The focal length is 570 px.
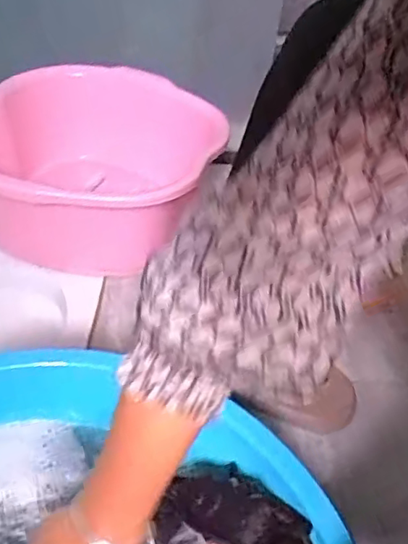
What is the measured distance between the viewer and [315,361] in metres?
0.34

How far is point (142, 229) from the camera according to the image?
2.638 ft

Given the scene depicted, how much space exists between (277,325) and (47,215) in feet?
1.65

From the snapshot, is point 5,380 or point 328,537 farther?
point 5,380

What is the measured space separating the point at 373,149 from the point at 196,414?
0.19 meters

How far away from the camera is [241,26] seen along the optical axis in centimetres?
144.9

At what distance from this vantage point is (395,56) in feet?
0.76

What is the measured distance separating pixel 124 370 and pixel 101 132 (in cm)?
71.3

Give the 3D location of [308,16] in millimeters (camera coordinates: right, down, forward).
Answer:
(79, -195, 446)

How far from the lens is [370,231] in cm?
29.0

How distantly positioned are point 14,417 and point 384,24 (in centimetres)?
47.3

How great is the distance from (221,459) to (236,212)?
11.51 inches

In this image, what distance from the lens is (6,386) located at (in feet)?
1.78

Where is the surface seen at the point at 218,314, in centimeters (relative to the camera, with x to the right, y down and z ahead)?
(0.8, 2.4, 33.0)

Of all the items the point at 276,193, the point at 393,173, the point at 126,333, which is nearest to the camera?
the point at 393,173

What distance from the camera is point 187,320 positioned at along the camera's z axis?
13.19 inches

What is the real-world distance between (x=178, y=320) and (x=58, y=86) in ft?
2.42

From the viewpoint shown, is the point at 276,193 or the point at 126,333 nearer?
the point at 276,193

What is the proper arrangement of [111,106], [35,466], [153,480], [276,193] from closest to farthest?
[276,193], [153,480], [35,466], [111,106]

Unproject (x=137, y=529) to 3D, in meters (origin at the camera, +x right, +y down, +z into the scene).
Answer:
(-0.046, 0.176, 0.389)

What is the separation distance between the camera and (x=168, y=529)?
1.503 ft

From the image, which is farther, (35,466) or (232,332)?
(35,466)

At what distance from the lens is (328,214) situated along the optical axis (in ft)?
0.92
